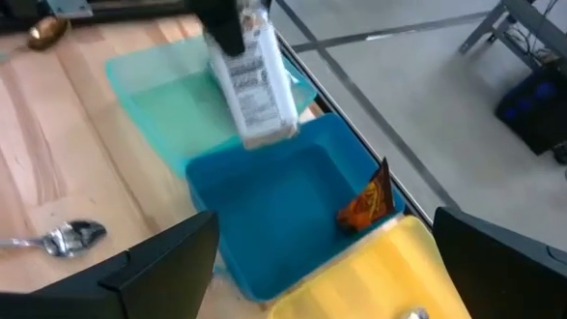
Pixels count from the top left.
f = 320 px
<question>To shift a digital zoom from framing the jar at (253, 81) to framing the spoon at (60, 239), which horizontal direction must the view pan in the image, left or right?</question>
<answer>Left</answer>
<question>Shove the spoon at (60, 239) toward the orange packet at (367, 205): does it go right or left in this picture?</question>
<answer>Right</answer>
<question>Sweeping your gaze up the frame from its lower edge, which would you notice first, the orange packet at (367, 205) or the jar at (253, 81)?</question>
<answer>The orange packet</answer>
